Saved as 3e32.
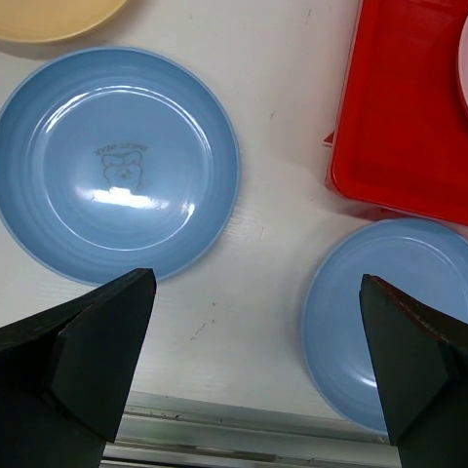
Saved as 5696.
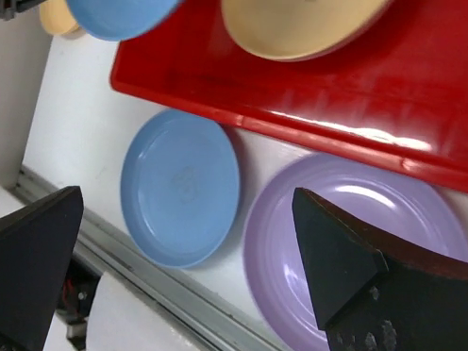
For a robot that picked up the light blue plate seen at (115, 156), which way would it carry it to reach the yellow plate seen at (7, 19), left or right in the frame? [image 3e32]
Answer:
left
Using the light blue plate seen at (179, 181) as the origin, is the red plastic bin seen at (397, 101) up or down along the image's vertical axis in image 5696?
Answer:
up
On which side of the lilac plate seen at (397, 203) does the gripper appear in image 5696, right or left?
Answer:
left
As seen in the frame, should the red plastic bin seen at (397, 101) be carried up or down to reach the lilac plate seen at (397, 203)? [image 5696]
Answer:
down
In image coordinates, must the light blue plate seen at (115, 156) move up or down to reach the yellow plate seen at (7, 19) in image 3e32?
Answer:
up
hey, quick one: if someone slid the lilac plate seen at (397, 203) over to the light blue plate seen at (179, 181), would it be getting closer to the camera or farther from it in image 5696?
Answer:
farther
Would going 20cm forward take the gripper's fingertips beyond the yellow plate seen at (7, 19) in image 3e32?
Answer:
no
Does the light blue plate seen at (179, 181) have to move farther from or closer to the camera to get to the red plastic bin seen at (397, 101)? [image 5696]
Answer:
closer
